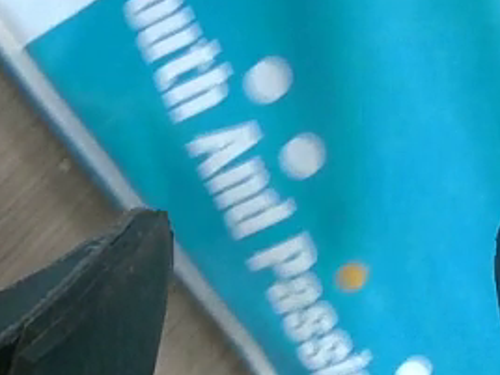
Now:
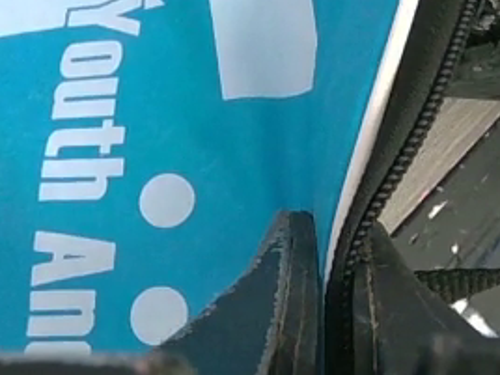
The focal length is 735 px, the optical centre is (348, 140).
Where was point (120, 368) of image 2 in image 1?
on the gripper
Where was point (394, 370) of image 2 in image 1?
on the gripper
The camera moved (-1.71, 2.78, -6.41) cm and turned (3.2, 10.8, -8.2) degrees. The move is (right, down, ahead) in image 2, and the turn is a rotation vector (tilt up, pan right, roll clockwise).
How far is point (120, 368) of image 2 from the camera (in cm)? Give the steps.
In image 1: it moves with the camera, so can't triangulate
Depth: about 3.4 cm
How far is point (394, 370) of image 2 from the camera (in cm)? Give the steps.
In image 1: it moves with the camera, so can't triangulate
Depth: about 7.1 cm
